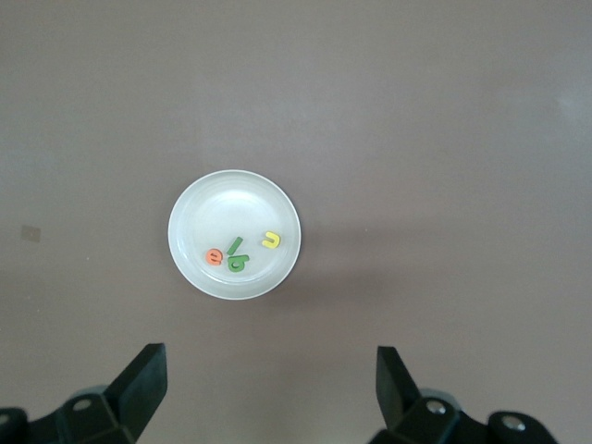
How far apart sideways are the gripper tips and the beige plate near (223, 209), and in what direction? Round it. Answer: Just about 10 cm to the left.
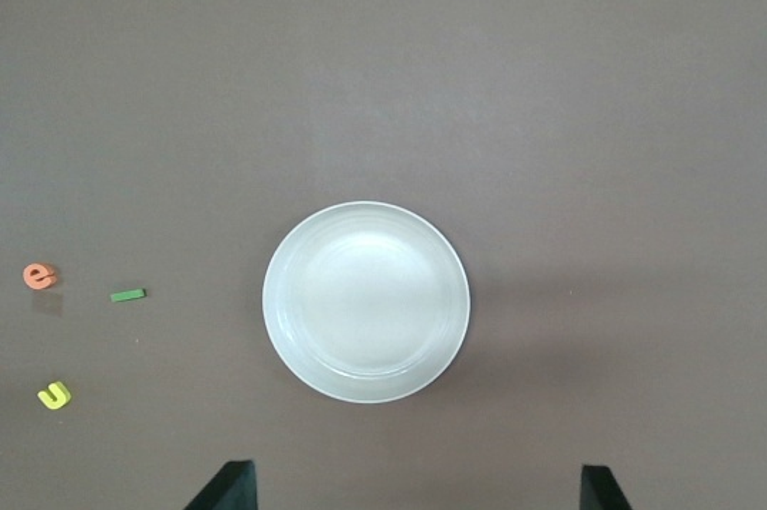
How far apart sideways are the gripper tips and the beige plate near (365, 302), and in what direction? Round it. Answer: Just about 8 cm to the left.
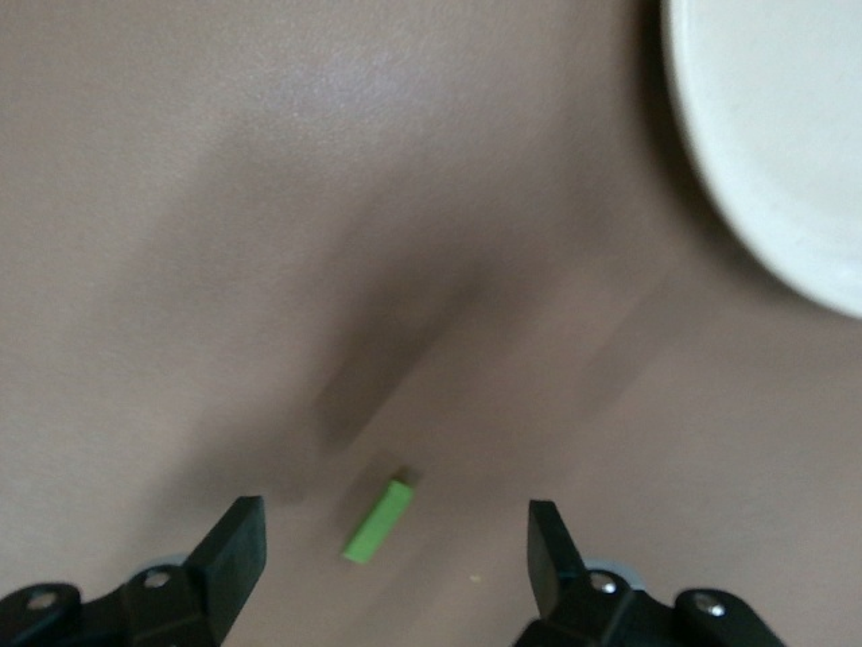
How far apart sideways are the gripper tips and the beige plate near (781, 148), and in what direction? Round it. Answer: Just about 12 cm to the right.
